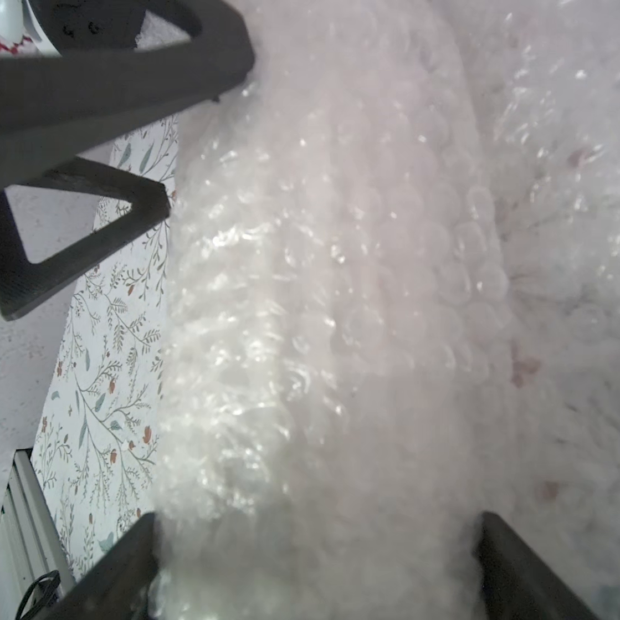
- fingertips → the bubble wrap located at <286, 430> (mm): 38
